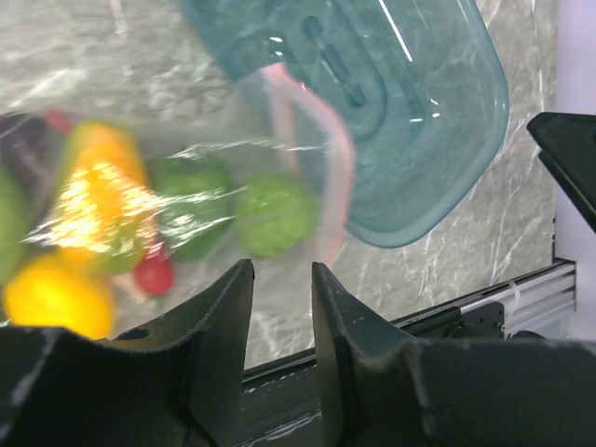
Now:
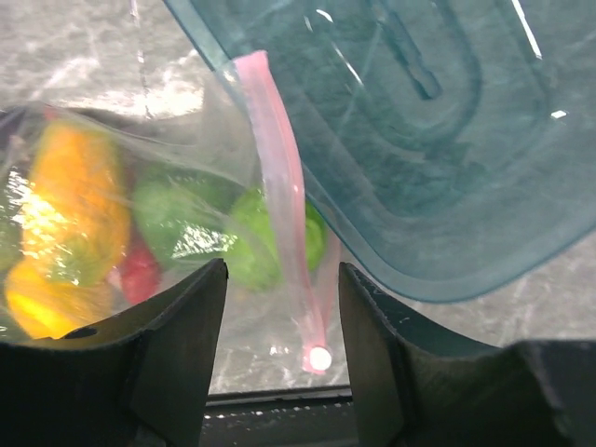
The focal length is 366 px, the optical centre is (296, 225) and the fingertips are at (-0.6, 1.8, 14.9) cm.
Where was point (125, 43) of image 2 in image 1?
[111, 58]
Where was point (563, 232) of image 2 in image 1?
[447, 199]
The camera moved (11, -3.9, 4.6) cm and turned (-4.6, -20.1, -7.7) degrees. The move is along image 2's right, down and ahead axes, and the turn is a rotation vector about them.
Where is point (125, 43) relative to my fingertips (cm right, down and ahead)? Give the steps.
In image 1: (111, 58)
Lens distortion: small
Corrected for the turn = (111, 58) rotated by (4.6, 20.1, 7.7) degrees = (272, 25)
Parallax in x = 272 - 125 = 147 px
Pixels from centre = 272 - 296 = -24 px
Depth = (focal length * move right - pixels from centre * move ahead) / parallax = (366 * 11 - (-24) * 4.6) / 147 = (4026 - (-110.4)) / 147 = 4136.4 / 147 = 28.1 cm
Right of the camera ~ -13.4 cm
Down from the camera ~ -14.2 cm
From the fingertips = (right, down, depth) - fingertips = (-13.4, -14.2, 28.1) - (-0.6, 1.8, 14.9) = (-12.8, -16.0, 13.2) cm
Between the fingers? no
